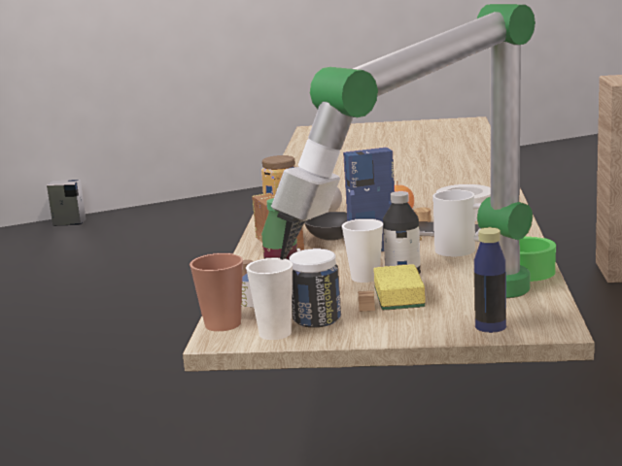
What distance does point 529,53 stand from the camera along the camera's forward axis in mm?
5307

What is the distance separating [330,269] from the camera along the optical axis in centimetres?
145.4

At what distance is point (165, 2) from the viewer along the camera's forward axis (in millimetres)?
4554

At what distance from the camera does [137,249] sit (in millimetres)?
4059

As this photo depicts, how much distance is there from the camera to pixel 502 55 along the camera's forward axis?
1.435 m

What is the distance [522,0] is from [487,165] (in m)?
3.114

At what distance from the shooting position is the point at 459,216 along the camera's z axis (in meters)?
1.719

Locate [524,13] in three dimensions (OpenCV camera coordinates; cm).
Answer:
(31.2, -32.2, 141.6)

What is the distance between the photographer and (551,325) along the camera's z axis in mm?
1417

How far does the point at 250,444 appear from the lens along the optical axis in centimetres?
243.2

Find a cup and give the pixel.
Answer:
(271,296)

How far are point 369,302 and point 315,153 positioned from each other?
37.5 centimetres

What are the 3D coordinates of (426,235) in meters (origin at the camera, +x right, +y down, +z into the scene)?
(0.222, 0.005, 1.868)

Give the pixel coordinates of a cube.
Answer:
(365, 301)

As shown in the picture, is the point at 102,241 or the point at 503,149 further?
the point at 102,241

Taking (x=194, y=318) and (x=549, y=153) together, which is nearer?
(x=194, y=318)

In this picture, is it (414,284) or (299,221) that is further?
(414,284)

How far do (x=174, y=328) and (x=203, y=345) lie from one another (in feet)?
5.880

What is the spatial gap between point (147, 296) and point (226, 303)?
2.101m
